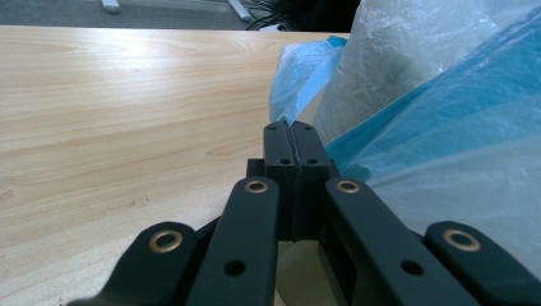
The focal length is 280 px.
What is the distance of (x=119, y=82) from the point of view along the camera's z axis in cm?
29.6

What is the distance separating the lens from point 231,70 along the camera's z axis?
0.380 m

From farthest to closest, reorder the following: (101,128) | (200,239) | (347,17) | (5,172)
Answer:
(347,17) > (101,128) > (5,172) > (200,239)

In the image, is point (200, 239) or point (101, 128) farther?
point (101, 128)

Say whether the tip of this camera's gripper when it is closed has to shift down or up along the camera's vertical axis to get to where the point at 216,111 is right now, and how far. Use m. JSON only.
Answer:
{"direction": "up", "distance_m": 0.044}

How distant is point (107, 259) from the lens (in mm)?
198

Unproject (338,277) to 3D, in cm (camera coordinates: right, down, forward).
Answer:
(1.8, 3.3, 7.3)

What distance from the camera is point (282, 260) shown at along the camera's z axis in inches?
8.40

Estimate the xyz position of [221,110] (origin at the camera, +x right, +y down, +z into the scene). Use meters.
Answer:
(-0.058, -0.051, 0.329)

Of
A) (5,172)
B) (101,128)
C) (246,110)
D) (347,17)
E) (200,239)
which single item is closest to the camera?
(200,239)

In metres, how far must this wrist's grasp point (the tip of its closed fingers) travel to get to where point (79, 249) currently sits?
0.180

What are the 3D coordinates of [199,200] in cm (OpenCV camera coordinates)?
(-6.4, 4.3, 25.1)

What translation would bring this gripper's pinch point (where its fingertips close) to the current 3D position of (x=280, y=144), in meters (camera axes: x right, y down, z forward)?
(-0.001, 0.002, -0.009)

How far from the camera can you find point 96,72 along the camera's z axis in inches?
11.55

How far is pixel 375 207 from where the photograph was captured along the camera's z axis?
0.222 ft

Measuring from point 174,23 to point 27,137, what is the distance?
144.2 centimetres

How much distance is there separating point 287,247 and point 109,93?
235 millimetres

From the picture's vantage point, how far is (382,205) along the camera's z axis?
0.068 meters

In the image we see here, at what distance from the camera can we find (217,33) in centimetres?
42.3

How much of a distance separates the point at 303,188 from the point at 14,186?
0.756ft

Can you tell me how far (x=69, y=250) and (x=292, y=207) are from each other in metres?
0.188

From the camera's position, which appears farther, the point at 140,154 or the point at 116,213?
the point at 140,154

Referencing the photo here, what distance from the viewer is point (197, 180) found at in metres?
0.262

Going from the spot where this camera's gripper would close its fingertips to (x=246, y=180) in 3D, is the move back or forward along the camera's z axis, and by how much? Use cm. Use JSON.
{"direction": "back", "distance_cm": 2.8}

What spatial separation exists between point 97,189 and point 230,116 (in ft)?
0.516

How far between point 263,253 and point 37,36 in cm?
37.2

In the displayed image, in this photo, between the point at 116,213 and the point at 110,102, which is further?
the point at 110,102
